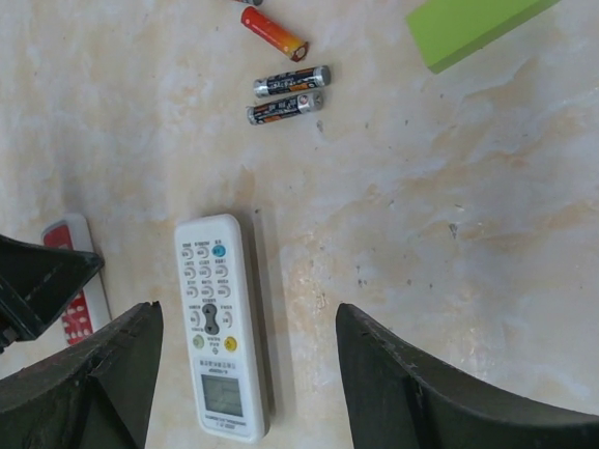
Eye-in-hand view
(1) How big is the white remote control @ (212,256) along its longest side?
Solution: 13.0 cm
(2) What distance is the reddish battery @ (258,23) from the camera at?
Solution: 23.6 cm
